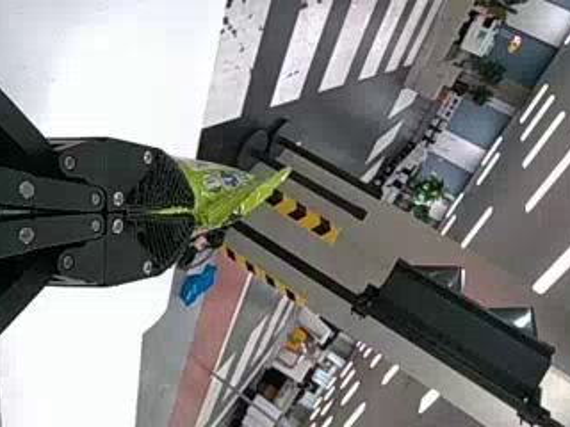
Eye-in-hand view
- How far into the scene is the spot at pixel (300, 152), counting from the camera in m?
- The camera is 2.83 m from the spot at pixel (300, 152).
- How far from the camera would you say the spot at pixel (68, 66) is in m?
- The camera is 0.38 m from the spot at pixel (68, 66).
- The spot at pixel (446, 219) vs the spot at pixel (364, 378): is the first one farther from the camera? Yes or no?
- yes
- Along the viewing direction, how far away is the spot at pixel (157, 365) in m?
- About 3.36 m from the camera.
- Tell me the distance from the viewpoint to the spot at pixel (130, 319). (in m)
- Roughly 0.78 m from the viewpoint.
- Depth estimate for the spot at pixel (476, 365), please. (in m)
- Depth: 1.52 m.
